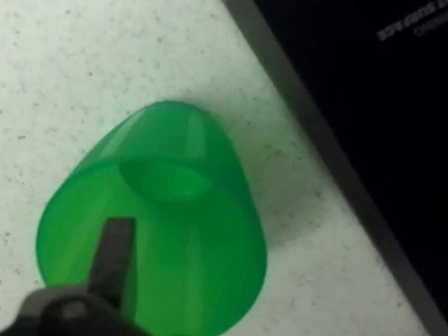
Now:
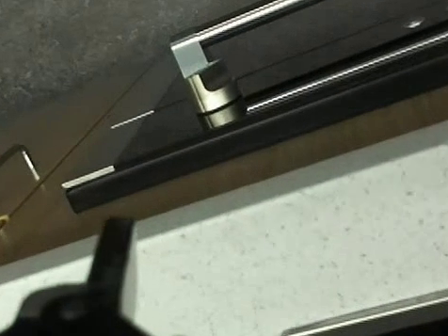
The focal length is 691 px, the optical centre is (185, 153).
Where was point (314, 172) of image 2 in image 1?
out of view
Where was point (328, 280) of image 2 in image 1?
out of view
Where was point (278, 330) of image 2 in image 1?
out of view
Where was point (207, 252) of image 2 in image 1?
out of view
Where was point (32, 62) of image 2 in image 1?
out of view
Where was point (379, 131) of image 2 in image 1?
out of view
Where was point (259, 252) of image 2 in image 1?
out of view
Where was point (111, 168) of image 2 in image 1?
out of view
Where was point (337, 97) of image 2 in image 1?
out of view
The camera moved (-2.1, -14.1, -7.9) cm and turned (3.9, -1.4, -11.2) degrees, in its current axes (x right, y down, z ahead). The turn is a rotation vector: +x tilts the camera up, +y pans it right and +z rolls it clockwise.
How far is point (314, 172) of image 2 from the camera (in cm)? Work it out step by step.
In image 1: out of view, so can't triangulate
Estimated depth: about 32.3 cm
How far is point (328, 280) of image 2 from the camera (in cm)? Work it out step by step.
In image 1: out of view, so can't triangulate
Estimated depth: about 32.9 cm
